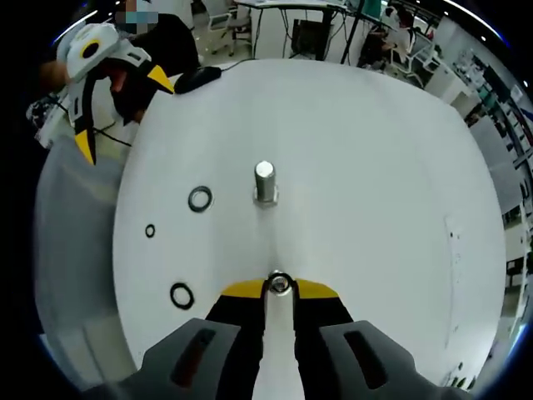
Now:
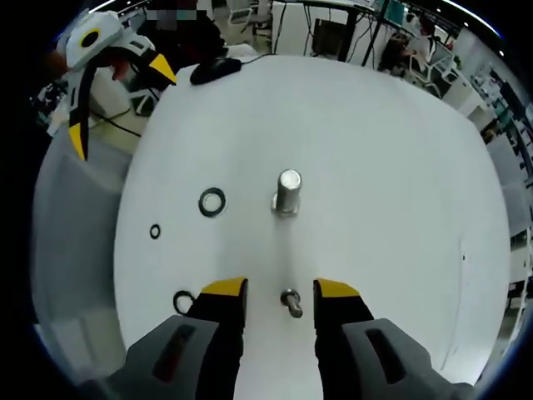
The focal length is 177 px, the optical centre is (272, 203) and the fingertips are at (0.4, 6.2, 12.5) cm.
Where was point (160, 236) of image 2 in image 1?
[155, 235]
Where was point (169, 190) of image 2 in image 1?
[161, 191]
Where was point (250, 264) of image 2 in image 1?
[237, 255]
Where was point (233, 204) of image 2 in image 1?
[219, 199]
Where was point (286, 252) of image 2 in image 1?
[271, 240]
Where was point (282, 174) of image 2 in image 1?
[257, 165]
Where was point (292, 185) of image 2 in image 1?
[266, 174]
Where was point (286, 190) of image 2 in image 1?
[262, 179]
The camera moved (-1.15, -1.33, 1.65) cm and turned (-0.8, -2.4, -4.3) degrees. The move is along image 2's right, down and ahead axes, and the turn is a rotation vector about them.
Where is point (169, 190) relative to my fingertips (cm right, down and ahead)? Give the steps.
In image 1: (161, 191)
Lens distortion: too large to triangulate
Depth ≈ 20.1 cm
Right of the camera ≈ -13.3 cm
Down from the camera ≈ -1.7 cm
Offset = (right, down, depth) - fingertips = (-13.3, -1.7, 20.1) - (0.4, 6.2, 12.5) = (-13.7, -7.9, 7.6) cm
Between the fingers? no
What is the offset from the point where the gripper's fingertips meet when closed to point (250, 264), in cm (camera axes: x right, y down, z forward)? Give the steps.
In image 1: (237, 255)
Lens distortion: too large to triangulate
Depth ≈ 17.4 cm
Right of the camera ≈ -2.3 cm
Down from the camera ≈ 6.3 cm
Offset = (right, down, depth) - fingertips = (-2.3, 6.3, 17.4) - (0.4, 6.2, 12.5) = (-2.7, 0.1, 4.9) cm
Between the fingers? no
